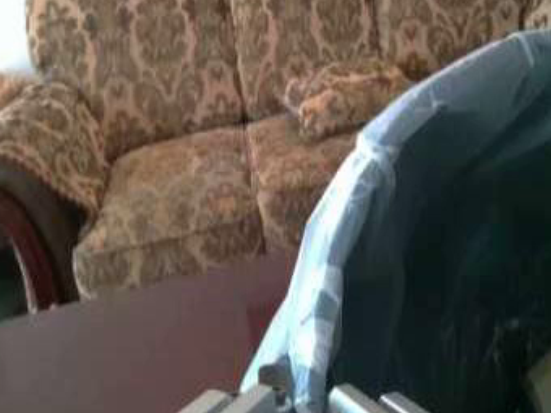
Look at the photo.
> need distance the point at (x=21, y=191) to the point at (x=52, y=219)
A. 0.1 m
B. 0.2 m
A.
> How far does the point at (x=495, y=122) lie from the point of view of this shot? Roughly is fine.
0.2 m
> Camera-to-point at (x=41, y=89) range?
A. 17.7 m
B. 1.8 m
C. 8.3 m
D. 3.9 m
B.
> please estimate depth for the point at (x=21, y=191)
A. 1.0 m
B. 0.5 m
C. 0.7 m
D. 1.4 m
D.
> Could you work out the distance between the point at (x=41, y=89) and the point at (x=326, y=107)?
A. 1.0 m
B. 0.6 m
A.
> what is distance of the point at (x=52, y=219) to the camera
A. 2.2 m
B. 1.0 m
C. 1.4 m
C.
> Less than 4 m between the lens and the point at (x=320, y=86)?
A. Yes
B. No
A.
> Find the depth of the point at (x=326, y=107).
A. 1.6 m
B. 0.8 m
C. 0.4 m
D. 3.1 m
A.
